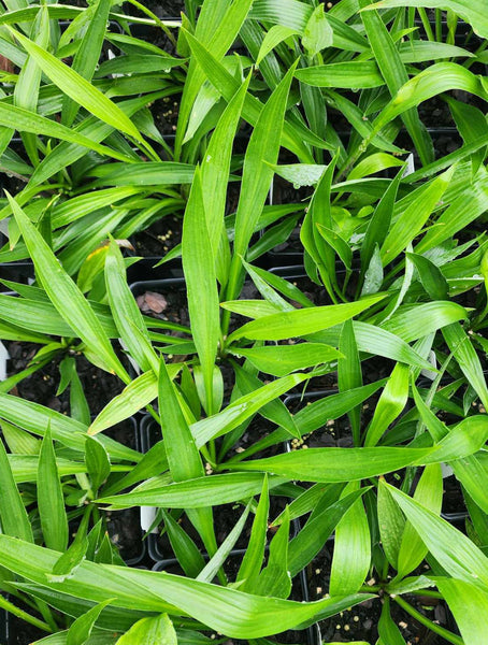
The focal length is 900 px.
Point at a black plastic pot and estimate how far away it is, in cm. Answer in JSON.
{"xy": [149, 442], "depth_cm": 61.2}
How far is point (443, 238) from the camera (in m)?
0.561
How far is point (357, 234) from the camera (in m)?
0.586
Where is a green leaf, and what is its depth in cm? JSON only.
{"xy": [201, 286], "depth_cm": 50.0}
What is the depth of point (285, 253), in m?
0.648
